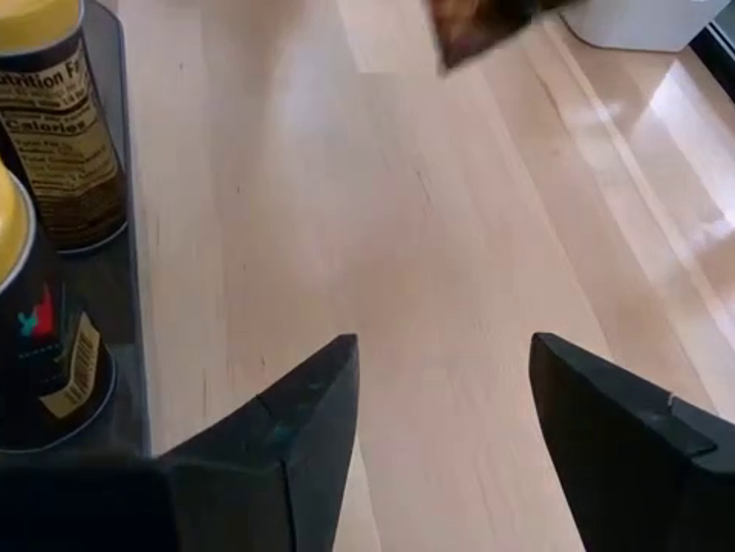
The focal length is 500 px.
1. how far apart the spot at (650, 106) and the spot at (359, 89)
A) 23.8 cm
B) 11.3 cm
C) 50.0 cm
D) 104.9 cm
A
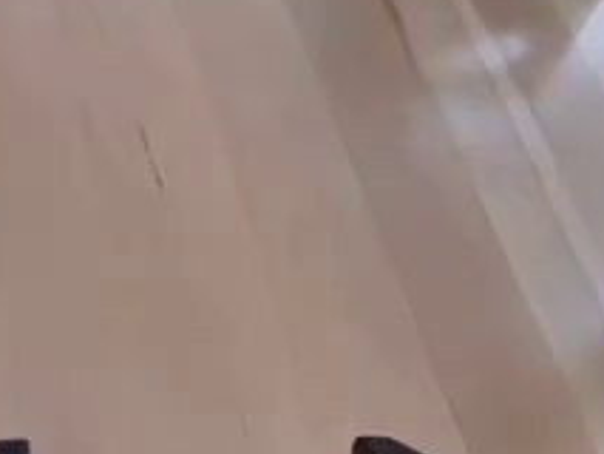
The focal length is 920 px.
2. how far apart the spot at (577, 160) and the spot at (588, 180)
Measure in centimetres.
1.0 cm.
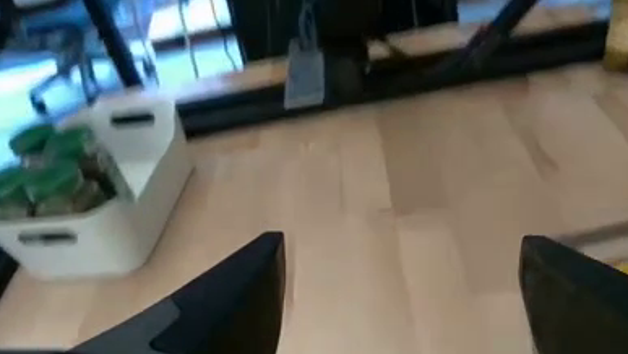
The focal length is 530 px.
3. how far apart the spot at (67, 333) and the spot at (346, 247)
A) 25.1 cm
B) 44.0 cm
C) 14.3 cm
A
